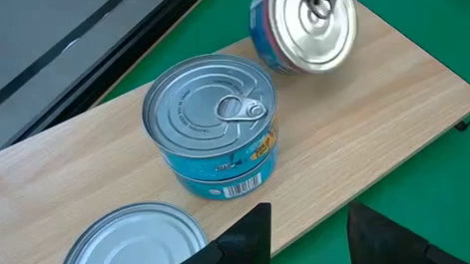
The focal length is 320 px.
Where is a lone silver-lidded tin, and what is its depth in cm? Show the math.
Position in the image: (136, 239)
Opposite edges: (76, 240), (206, 240)
Size in pixels = 206 − 76 = 130 px
Real size ≈ 7.8 cm
Distance = focal length × real size / size in pixels = 320 × 7.8 / 130 = 19.2 cm
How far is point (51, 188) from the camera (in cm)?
24.3
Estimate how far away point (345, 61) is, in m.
0.312
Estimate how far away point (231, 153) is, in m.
0.191
